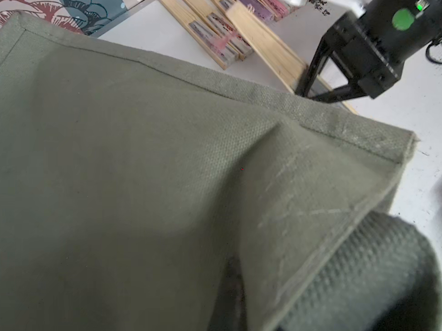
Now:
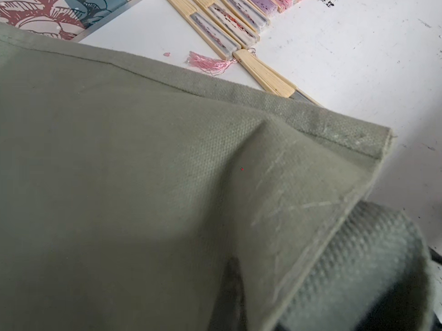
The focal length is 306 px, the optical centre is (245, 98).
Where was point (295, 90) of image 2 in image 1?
hidden
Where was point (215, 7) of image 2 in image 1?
[213, 16]
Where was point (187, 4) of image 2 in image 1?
[186, 13]
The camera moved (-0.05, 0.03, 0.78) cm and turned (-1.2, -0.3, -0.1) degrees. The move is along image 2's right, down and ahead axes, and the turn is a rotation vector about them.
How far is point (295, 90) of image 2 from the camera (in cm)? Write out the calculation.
Match in image 1: hidden, so can't triangulate
Depth by eye ≈ 42.4 cm
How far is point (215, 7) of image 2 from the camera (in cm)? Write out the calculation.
Match in image 1: (213, 16)
Lens distortion: small, but non-square pixels can throw off triangulation
Depth by eye ≈ 49.9 cm
